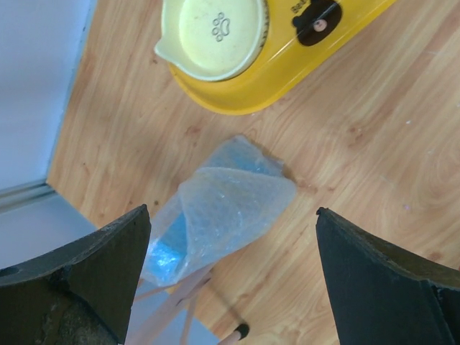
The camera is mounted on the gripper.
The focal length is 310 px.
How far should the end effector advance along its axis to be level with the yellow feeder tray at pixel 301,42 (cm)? Approx. 24.1 cm
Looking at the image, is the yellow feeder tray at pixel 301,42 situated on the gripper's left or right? Right
